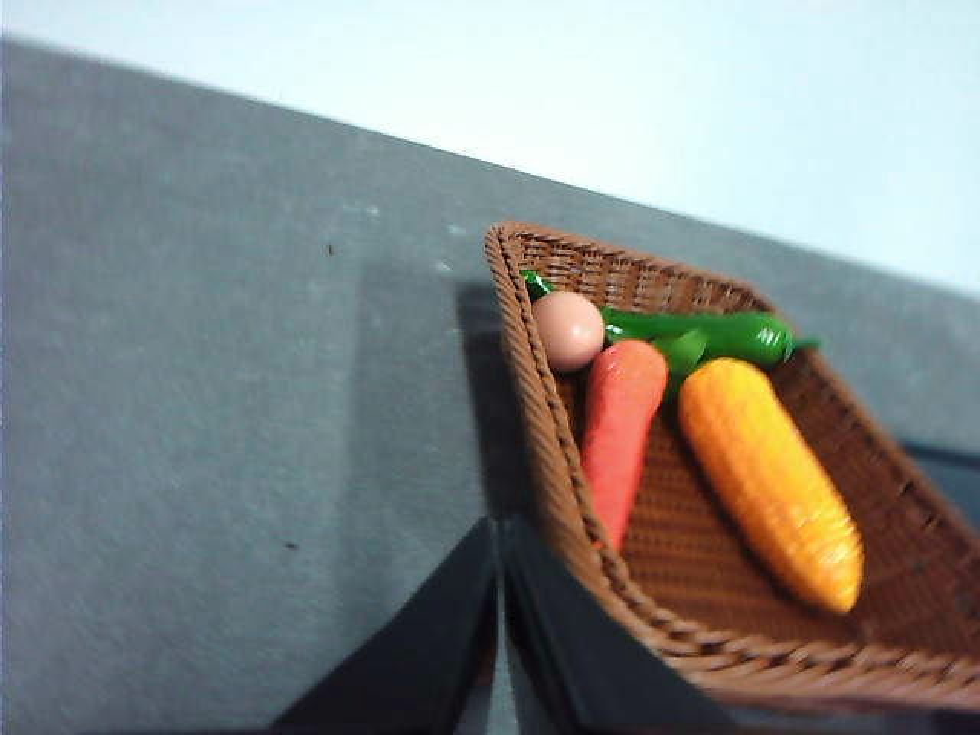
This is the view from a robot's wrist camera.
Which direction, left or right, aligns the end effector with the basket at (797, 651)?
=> right
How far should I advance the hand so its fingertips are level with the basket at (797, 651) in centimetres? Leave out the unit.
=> 6.0
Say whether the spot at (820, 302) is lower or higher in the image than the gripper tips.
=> higher
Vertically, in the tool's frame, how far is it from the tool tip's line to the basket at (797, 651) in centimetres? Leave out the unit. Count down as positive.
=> 8.1
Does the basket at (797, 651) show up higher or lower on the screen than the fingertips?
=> lower
